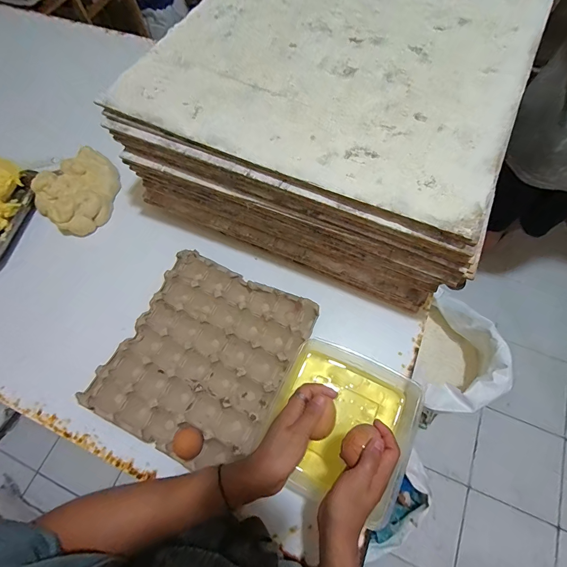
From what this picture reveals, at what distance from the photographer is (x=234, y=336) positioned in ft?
1.807

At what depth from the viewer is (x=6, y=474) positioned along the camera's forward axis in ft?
4.023

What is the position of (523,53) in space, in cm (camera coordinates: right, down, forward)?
(37.5, -35.9, 49.1)

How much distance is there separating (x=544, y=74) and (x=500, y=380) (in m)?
0.714

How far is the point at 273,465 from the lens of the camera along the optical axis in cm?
32.0

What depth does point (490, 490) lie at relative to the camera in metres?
1.084

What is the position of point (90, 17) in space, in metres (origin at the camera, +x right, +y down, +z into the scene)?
(-0.964, -1.330, 1.568)

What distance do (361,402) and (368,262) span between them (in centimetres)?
23.2

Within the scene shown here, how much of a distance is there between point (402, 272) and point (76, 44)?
5.323 feet

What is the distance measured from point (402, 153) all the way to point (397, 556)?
1.247 meters

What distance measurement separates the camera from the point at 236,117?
0.465 m

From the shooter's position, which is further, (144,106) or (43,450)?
(43,450)

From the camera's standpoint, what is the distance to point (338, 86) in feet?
1.581

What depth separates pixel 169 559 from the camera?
0.321m

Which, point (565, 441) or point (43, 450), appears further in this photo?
point (43, 450)

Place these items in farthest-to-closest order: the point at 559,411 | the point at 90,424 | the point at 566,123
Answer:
the point at 559,411, the point at 566,123, the point at 90,424

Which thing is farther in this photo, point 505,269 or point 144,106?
point 505,269

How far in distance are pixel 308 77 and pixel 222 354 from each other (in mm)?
474

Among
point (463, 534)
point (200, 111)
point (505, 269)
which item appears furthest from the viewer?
point (505, 269)

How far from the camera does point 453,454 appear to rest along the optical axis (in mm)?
1139

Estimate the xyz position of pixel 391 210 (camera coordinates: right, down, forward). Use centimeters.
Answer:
(13.3, -9.0, 38.7)

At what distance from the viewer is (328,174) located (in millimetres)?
416

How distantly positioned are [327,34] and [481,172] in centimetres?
36.4
